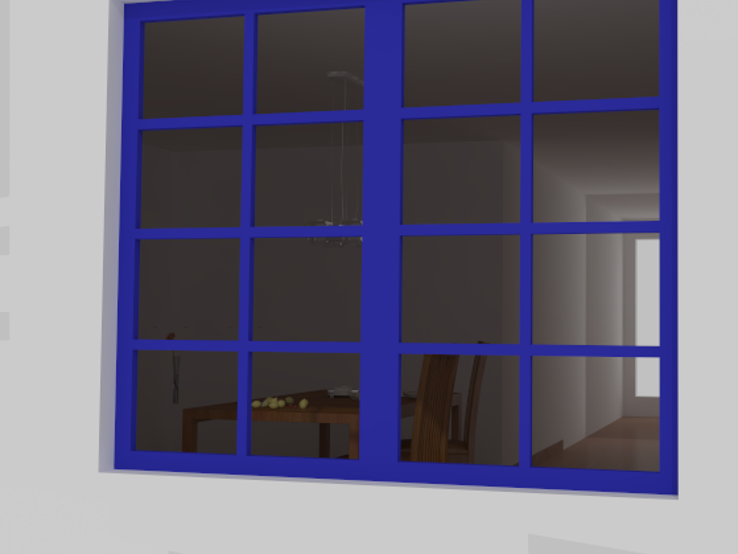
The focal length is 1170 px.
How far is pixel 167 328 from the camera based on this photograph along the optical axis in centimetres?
934

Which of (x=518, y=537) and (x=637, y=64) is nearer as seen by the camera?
(x=518, y=537)

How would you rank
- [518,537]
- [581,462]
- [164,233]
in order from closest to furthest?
[518,537], [164,233], [581,462]

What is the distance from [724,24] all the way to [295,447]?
21.2 feet

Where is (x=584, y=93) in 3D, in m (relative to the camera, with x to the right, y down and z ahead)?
(1.25, -1.06, 6.71)

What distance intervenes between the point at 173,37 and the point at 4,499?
2667mm

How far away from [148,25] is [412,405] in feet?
7.64

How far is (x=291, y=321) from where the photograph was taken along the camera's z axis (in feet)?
29.6

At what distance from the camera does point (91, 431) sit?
3.57 m

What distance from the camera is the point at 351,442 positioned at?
5.42 metres

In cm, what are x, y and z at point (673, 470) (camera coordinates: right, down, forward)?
(81, 51, 306)

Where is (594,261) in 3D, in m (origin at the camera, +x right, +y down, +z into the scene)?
(2.44, -0.17, 12.54)

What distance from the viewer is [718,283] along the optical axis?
296 centimetres

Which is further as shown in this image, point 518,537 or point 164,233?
point 164,233

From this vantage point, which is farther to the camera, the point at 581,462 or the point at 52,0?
the point at 581,462

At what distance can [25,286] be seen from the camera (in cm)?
367

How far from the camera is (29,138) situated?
12.1 feet

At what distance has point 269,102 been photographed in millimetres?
7217

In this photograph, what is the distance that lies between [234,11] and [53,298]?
40.4 inches

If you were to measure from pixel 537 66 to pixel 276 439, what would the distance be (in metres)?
4.10

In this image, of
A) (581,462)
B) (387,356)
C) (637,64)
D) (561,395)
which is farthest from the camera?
(561,395)

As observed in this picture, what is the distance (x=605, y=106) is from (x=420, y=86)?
3536 millimetres

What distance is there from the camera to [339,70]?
6258 millimetres
